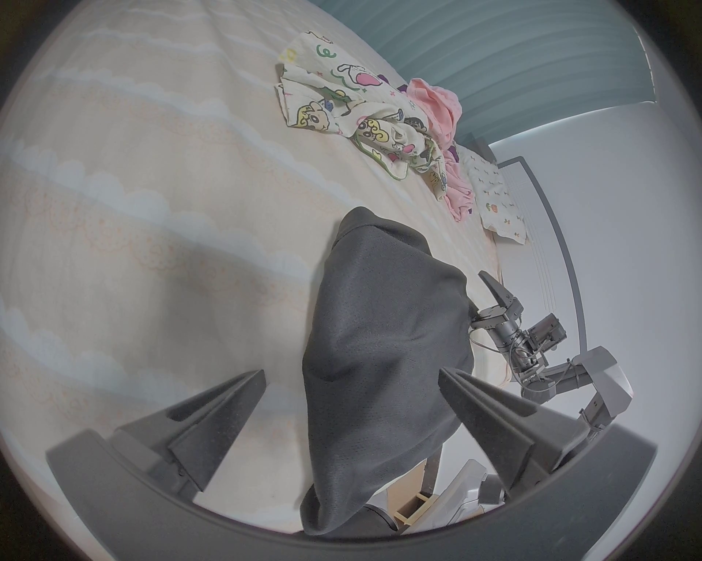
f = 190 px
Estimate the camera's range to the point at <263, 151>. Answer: It's about 10.8cm away.
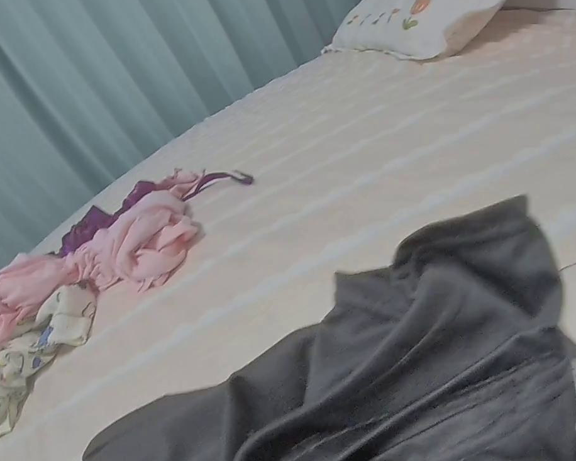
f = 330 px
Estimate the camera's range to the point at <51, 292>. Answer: It's about 39.6cm away.
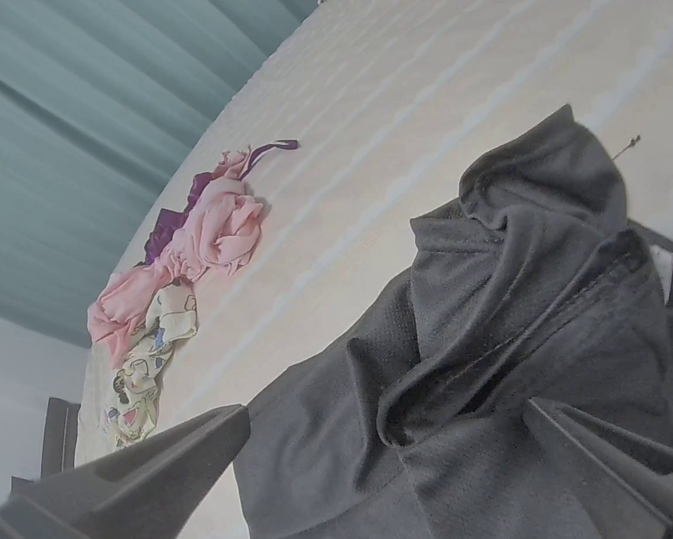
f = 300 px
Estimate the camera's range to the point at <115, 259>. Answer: It's about 169.5cm away.
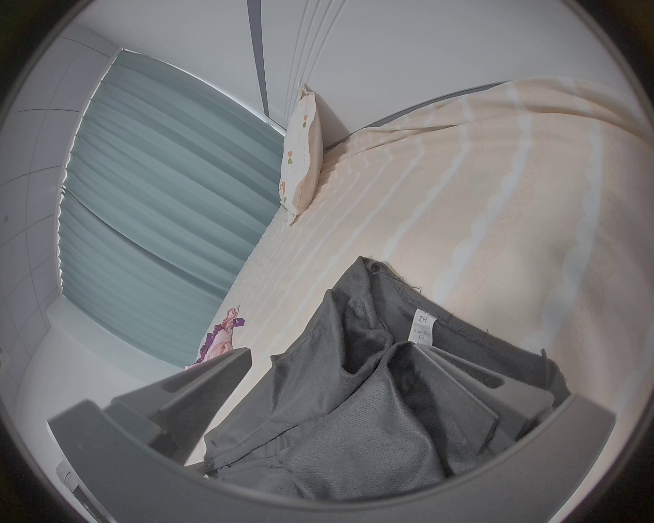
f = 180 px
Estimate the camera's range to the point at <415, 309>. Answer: It's about 12.6cm away.
